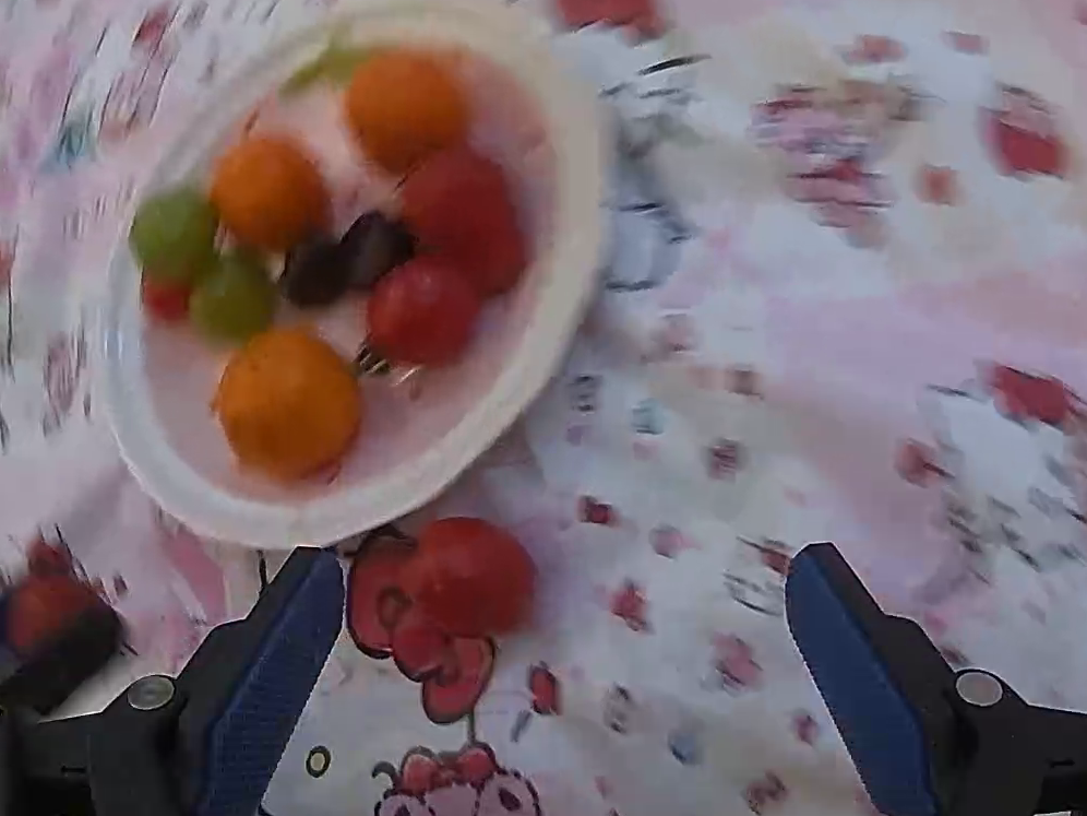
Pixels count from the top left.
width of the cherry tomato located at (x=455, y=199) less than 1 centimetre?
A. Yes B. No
B

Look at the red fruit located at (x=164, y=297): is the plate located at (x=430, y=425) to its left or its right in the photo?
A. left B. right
B

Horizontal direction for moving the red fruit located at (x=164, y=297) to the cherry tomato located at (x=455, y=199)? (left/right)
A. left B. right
B

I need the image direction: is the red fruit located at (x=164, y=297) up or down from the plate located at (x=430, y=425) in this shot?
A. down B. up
B

